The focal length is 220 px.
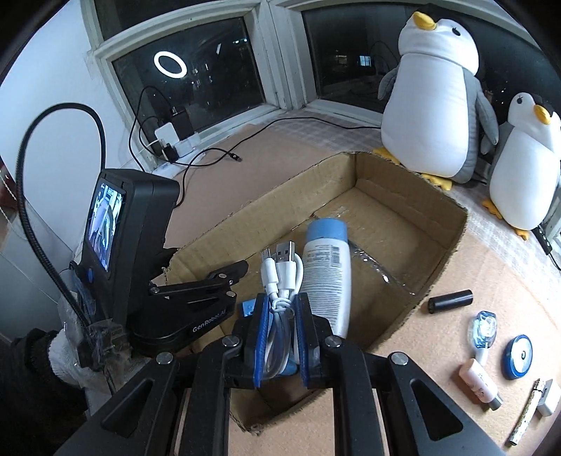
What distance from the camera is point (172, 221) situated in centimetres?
32.9

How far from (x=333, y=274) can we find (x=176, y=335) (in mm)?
131

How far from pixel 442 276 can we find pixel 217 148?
0.497 meters

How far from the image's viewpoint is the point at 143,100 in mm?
333

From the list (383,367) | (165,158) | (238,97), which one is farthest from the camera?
(238,97)

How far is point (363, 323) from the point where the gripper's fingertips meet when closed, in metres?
0.092

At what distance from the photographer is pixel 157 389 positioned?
1.89 inches

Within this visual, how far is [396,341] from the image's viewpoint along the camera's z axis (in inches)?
6.35

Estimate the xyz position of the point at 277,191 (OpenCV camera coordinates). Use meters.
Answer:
(-0.004, -0.054, 0.222)

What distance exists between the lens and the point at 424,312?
169 millimetres

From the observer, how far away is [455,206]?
0.161 meters

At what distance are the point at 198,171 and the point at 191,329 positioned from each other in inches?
14.93

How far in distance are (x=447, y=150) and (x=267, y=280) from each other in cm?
30.1

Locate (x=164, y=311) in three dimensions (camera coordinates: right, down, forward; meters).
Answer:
(-0.074, 0.043, 0.119)

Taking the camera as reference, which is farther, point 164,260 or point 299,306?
point 164,260

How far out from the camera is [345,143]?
37.7 centimetres

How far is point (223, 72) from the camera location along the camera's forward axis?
431 millimetres

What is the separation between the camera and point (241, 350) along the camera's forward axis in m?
0.075

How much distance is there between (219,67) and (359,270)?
586 millimetres

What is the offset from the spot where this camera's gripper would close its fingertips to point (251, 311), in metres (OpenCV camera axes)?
(-0.028, 0.025, 0.063)

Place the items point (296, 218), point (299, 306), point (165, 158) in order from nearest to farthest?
point (299, 306) → point (296, 218) → point (165, 158)

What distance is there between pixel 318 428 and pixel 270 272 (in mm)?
142

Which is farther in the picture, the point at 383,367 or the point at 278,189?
the point at 278,189

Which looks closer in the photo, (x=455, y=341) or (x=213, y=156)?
(x=455, y=341)

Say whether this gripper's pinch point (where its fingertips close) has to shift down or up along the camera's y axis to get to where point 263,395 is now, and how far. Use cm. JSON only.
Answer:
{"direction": "down", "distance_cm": 9.5}

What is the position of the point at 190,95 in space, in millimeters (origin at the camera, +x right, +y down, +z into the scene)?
(-230, -375, 419)

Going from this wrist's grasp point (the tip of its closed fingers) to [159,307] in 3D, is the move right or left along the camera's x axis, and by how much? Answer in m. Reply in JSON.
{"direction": "left", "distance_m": 0.079}
